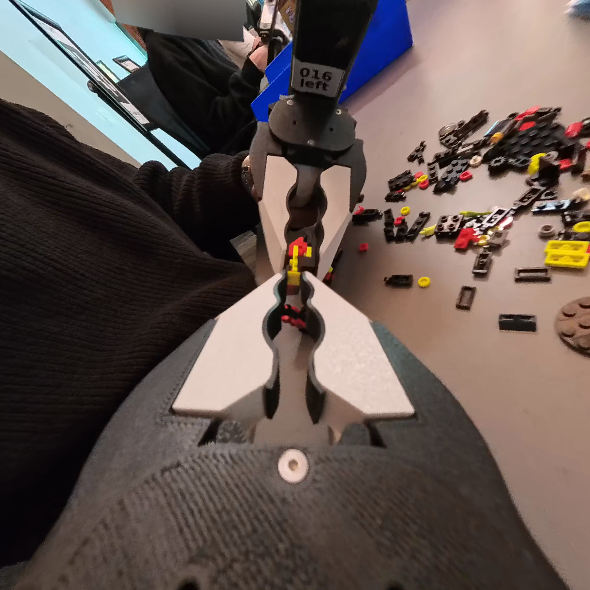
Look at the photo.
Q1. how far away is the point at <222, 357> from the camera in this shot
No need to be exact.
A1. Maybe 8 cm.

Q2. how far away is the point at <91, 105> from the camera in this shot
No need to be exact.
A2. Maybe 295 cm.

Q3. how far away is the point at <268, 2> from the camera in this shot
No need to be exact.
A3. Maybe 80 cm.

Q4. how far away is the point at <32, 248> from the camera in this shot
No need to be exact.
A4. Maybe 20 cm.

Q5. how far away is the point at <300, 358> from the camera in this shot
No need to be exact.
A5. Maybe 23 cm.

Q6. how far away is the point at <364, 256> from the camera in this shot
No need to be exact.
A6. Maybe 24 cm.

